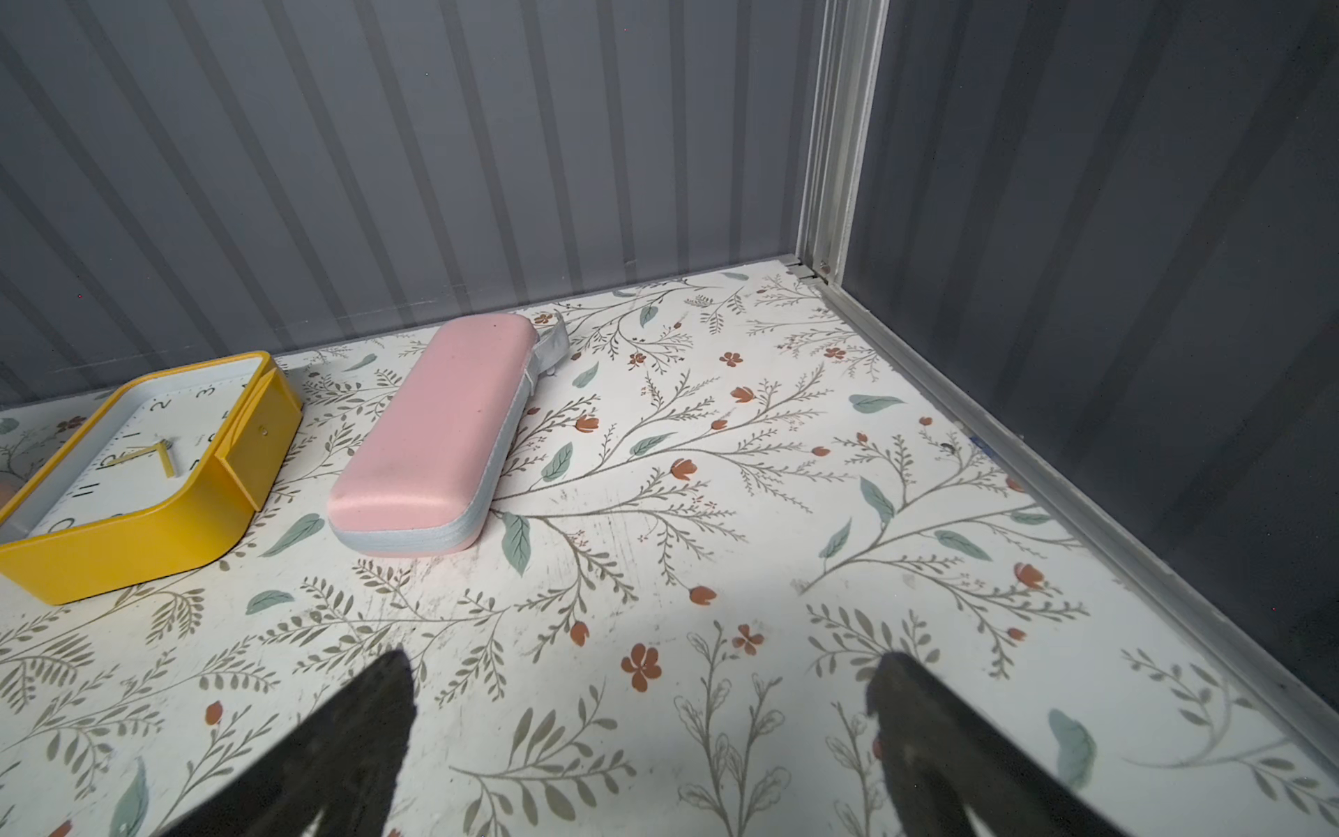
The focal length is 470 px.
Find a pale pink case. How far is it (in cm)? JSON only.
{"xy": [411, 495], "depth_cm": 22.4}
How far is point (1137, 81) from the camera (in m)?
0.222
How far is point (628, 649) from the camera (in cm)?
20.4
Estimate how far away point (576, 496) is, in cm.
27.0
